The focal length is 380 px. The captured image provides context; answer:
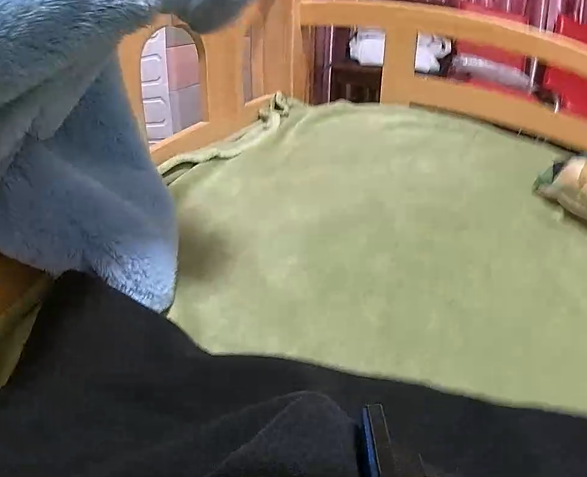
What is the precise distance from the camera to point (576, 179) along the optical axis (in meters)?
0.397

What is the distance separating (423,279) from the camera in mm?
312

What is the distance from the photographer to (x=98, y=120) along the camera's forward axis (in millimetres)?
286

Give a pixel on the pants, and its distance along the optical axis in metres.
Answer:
(115, 416), 0.182 metres

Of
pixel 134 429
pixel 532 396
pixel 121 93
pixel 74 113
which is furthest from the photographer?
pixel 121 93

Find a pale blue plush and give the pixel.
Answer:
(17,99)

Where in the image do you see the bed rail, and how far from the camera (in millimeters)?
[560,57], 516 millimeters

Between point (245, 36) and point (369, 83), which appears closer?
point (245, 36)

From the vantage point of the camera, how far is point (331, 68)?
1482mm

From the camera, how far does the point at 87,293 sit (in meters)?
0.243

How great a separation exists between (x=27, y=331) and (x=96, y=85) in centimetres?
21.5

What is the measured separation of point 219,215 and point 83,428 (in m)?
0.277

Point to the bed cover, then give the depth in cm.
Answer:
(377,240), 36.4 cm

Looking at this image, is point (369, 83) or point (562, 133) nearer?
point (562, 133)

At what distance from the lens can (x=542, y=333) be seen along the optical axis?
24.9cm

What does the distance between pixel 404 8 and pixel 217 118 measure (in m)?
0.407

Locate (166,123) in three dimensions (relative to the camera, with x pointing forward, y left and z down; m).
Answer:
(0.599, 0.217, -0.203)

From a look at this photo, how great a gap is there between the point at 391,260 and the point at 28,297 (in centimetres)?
34.6

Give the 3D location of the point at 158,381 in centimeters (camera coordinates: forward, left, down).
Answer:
(19.9, 8.1, 7.9)

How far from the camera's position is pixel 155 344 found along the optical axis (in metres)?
0.219

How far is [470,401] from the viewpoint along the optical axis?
0.622 feet
